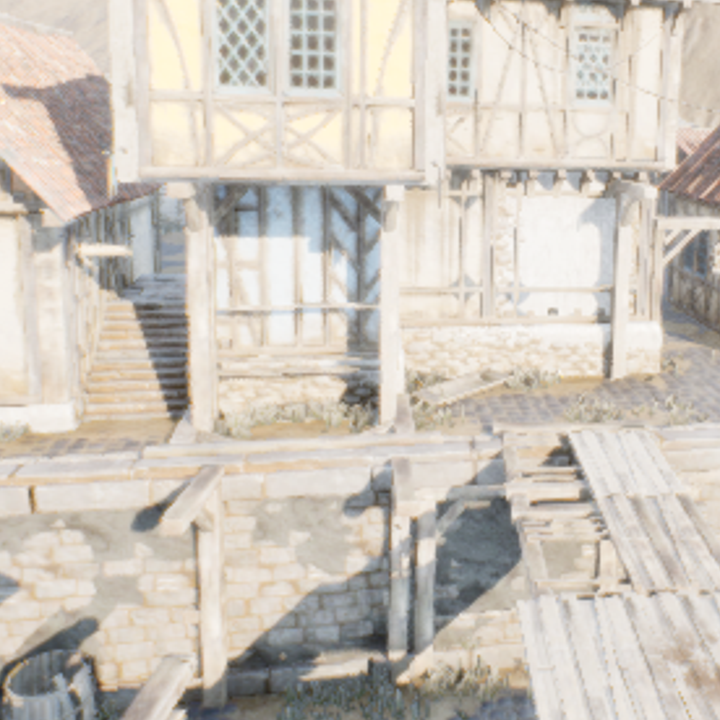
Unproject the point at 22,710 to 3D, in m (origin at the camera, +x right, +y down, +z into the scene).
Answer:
(-3.84, 4.05, 11.79)

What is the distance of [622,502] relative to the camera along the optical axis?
1018cm

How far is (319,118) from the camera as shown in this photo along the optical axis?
10.8 meters

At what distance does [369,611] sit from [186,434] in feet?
12.0

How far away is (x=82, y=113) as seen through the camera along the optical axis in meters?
16.6

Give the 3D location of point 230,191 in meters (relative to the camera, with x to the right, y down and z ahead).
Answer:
(-1.88, -2.65, 13.18)

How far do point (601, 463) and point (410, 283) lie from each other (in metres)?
5.42

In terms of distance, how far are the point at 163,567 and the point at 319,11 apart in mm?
7751

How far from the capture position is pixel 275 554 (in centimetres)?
1263

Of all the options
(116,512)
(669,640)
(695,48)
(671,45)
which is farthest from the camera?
(695,48)

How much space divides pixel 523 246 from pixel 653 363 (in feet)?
11.4

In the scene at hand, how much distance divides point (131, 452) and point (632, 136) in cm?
945

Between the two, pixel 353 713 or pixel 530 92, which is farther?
pixel 530 92

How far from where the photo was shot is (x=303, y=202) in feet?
43.5

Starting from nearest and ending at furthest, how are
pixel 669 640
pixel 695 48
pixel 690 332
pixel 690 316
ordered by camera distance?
pixel 669 640 < pixel 690 332 < pixel 690 316 < pixel 695 48

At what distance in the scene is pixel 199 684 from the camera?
13.1 metres

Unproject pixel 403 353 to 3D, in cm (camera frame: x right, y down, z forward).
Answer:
(80, -18, 1411)

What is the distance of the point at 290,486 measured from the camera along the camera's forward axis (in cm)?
1221

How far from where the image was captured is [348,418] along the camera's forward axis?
13957mm

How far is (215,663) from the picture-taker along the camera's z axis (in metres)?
12.8

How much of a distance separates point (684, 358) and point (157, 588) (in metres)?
10.4

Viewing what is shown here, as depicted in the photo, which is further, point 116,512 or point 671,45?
point 671,45
